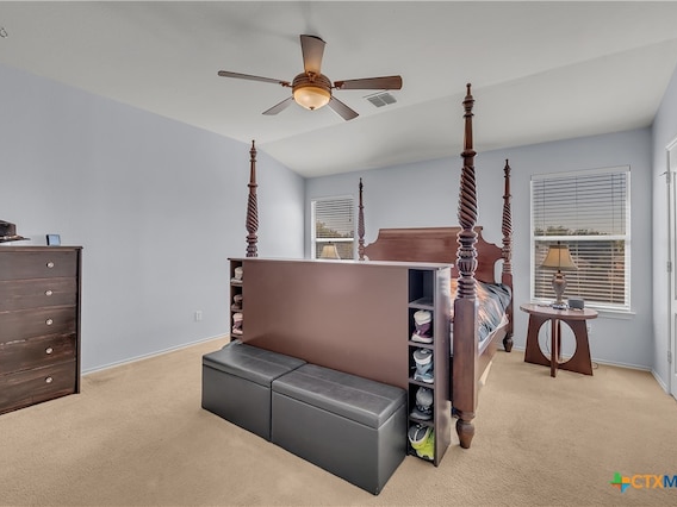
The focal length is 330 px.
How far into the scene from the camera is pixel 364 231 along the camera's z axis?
500 centimetres

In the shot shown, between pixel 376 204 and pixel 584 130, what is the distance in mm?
2633

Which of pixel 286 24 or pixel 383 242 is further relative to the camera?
pixel 383 242

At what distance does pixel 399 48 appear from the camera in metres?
2.50

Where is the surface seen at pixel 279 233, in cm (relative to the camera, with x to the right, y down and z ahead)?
(-98, -33, 541)

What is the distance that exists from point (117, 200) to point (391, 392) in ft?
10.9

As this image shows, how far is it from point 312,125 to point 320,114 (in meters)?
0.34

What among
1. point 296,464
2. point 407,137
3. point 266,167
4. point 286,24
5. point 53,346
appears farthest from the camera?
point 266,167

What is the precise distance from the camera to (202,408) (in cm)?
255

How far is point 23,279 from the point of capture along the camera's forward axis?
2509mm

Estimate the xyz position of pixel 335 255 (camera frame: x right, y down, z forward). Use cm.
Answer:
(-5, 3, 477)

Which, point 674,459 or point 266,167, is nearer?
point 674,459

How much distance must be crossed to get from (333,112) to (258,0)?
1.76 m

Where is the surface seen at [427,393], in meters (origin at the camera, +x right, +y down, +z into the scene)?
(0.52, 0.82, 1.95)

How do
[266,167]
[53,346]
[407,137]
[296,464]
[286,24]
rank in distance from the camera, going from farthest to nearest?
1. [266,167]
2. [407,137]
3. [53,346]
4. [286,24]
5. [296,464]

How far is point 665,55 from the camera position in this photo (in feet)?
8.41

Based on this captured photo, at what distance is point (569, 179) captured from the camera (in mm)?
3859

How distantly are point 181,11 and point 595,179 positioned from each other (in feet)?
14.0

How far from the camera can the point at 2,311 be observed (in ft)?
7.92

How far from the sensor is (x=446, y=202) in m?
4.55

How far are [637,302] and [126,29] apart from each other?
5.25 m

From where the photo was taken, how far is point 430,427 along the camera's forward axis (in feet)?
6.41

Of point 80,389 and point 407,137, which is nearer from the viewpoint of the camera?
point 80,389
